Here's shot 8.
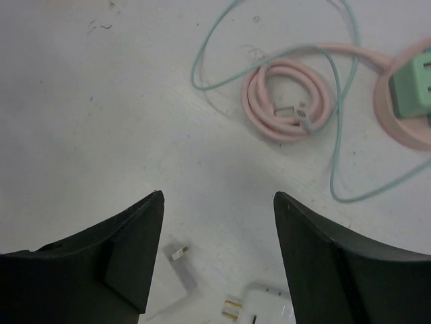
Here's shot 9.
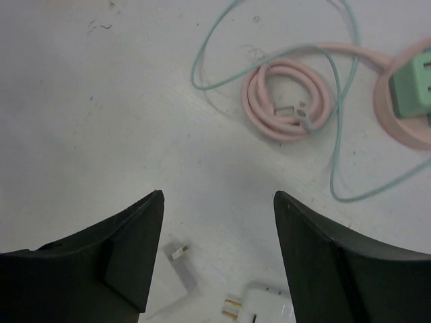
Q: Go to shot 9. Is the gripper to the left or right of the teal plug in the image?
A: left
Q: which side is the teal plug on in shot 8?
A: right
